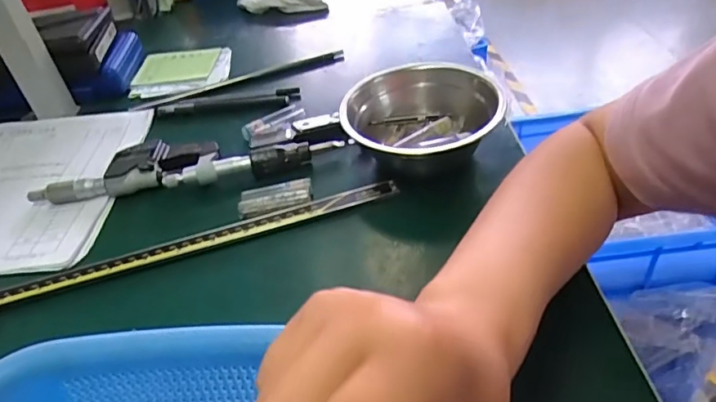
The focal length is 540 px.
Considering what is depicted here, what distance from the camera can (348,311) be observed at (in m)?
0.169

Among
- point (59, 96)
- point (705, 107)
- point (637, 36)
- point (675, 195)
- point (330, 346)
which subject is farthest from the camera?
point (637, 36)

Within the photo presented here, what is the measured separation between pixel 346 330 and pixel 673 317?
2.158 ft

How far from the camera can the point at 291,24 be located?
2.299ft

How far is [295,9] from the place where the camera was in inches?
27.64

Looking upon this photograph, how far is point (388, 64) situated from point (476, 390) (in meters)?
0.532

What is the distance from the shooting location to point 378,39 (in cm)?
64.6

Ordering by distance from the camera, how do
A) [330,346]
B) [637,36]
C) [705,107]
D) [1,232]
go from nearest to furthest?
[330,346], [705,107], [1,232], [637,36]

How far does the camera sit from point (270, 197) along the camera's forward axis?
423 millimetres

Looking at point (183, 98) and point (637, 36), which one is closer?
point (183, 98)

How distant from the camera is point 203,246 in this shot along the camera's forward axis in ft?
1.313

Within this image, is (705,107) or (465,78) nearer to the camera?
(705,107)

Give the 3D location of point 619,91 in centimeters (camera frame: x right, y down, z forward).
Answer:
(106.9, -44.7, 221.8)

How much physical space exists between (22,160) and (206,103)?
0.589 ft

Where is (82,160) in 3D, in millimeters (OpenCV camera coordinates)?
(-256, -38, 503)

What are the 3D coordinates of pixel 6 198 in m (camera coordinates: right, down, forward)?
(-0.309, -0.003, 0.476)

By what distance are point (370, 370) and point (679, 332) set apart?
2.299ft

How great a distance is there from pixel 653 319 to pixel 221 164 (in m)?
0.571

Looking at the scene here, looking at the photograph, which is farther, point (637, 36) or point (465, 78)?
point (637, 36)

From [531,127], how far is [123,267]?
65.7 cm

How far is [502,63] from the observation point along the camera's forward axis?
1.936m

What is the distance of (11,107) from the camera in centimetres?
55.1

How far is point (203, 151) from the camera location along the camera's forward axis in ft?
1.569
